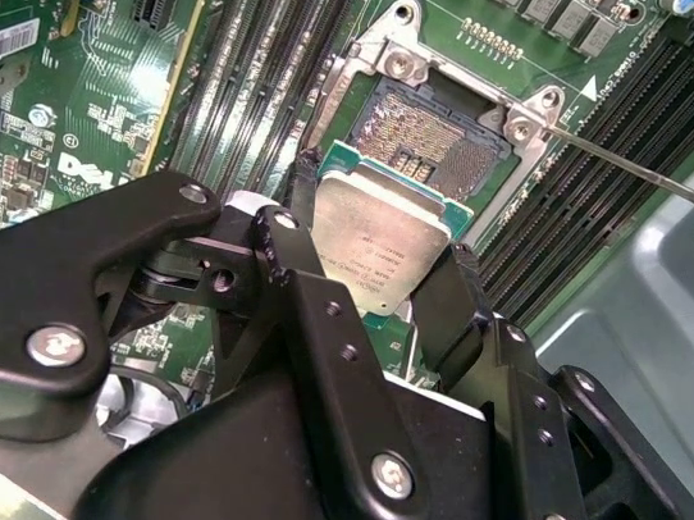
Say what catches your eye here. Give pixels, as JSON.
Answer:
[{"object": "thin silver lever rod", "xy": [639, 172]}]

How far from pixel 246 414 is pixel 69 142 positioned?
148mm

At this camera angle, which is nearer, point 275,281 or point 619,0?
point 275,281

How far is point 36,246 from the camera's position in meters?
0.074

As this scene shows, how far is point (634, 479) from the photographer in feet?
0.311

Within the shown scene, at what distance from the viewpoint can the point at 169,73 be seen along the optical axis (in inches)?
6.35

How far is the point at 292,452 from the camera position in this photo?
0.068 metres

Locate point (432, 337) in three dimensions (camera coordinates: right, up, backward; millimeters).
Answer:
(23, -21, -137)

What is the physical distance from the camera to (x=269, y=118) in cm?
16.8

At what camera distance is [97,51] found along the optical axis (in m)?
0.157

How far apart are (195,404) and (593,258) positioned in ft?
0.594

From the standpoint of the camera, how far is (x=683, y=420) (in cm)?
15.4

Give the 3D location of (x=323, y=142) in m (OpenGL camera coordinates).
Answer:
(-0.008, 0.040, -0.173)

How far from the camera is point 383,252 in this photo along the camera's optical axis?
0.149m

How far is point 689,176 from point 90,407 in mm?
202

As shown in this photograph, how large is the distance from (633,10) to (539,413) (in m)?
0.129

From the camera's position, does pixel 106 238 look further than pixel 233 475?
Yes

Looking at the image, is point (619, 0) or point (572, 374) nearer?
point (572, 374)
